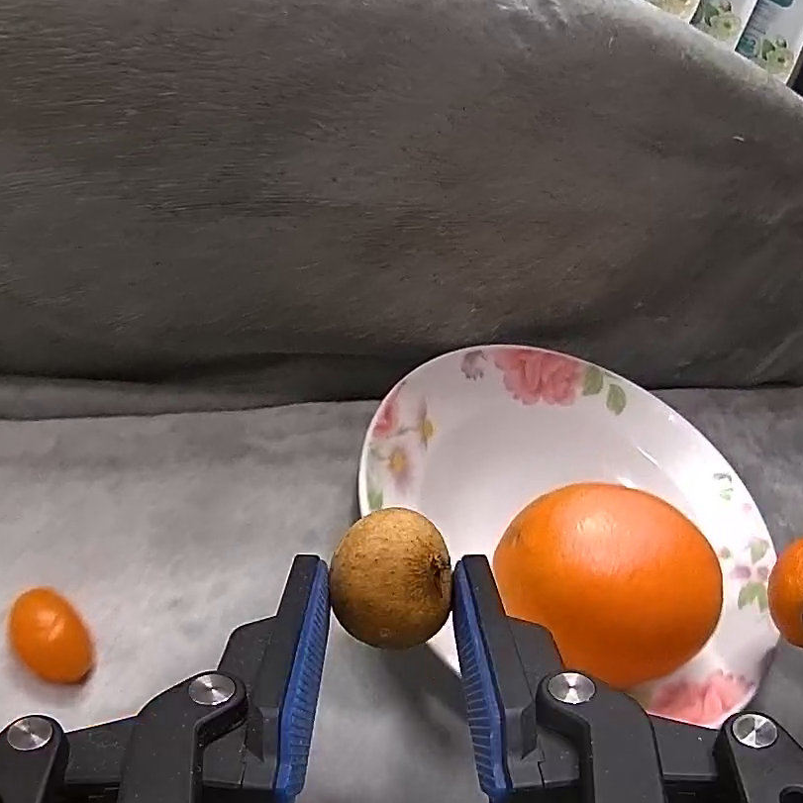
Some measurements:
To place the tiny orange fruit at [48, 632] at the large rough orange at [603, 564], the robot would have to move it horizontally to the right in the image.
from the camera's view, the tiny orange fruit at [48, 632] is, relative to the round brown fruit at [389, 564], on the left.
